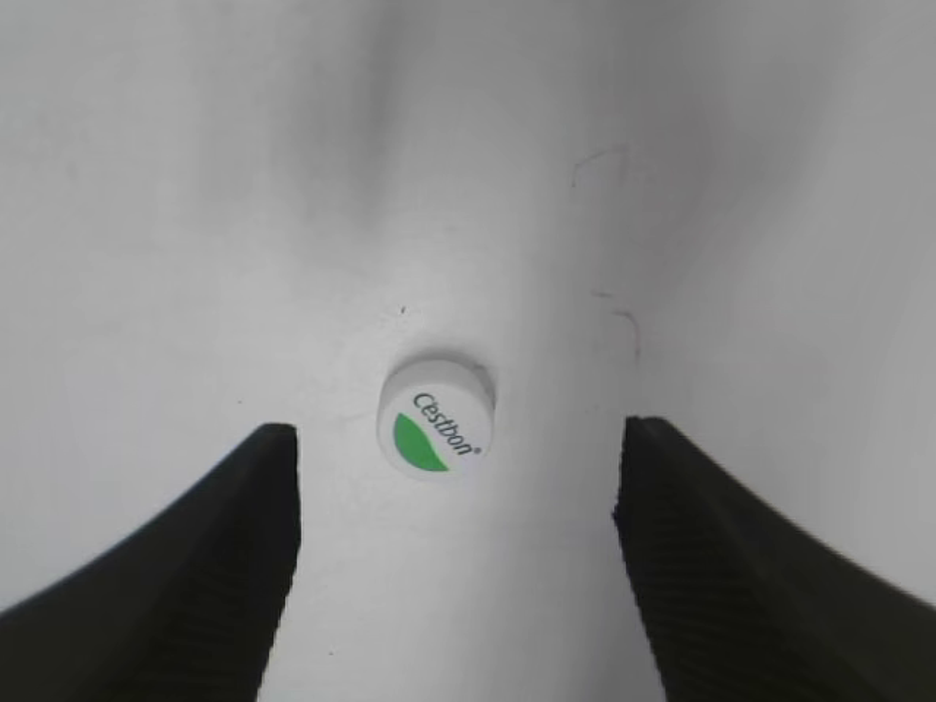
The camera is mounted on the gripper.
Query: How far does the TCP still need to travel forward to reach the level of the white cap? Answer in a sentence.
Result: That'd be 2.2 inches.
